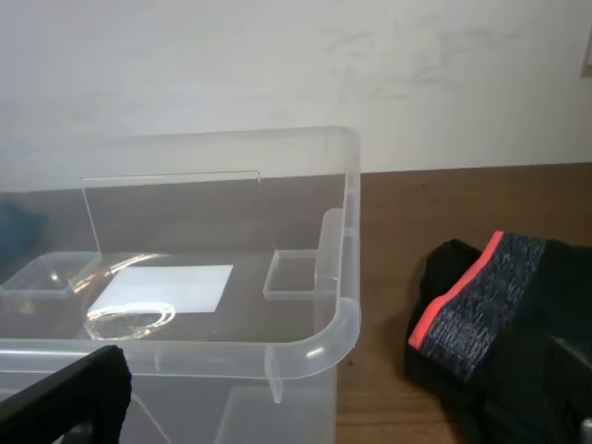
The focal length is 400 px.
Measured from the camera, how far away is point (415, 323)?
29.8 centimetres

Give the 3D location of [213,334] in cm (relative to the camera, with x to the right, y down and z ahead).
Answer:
(-6.9, 9.6, 34.5)

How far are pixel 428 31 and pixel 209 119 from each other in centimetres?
33.3

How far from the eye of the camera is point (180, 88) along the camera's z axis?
586 millimetres

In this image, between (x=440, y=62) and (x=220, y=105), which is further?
(x=220, y=105)

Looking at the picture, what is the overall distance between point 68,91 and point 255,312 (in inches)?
18.43

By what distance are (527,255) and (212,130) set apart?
1.516 ft

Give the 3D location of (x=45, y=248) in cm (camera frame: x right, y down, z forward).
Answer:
(-29.5, 3.1, 48.6)

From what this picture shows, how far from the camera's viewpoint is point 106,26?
55.2 centimetres

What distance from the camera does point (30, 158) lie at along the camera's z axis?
42.1 cm

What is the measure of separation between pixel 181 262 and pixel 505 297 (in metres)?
0.32

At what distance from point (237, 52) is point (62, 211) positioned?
0.990 feet

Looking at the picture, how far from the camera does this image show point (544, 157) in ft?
1.94

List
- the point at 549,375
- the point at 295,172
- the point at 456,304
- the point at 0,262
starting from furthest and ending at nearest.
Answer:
the point at 0,262 → the point at 295,172 → the point at 456,304 → the point at 549,375

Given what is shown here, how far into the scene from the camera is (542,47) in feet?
1.70

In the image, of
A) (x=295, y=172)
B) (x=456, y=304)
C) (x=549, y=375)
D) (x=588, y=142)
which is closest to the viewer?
(x=549, y=375)

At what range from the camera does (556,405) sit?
8.0 centimetres

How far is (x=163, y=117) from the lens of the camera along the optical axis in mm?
610

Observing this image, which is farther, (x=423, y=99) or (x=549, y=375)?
(x=423, y=99)

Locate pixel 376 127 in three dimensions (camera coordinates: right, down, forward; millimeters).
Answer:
(121, -141, 590)

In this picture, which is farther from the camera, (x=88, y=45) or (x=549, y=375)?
(x=88, y=45)

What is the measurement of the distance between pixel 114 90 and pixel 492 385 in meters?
0.60

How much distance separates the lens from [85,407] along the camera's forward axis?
7.8 centimetres
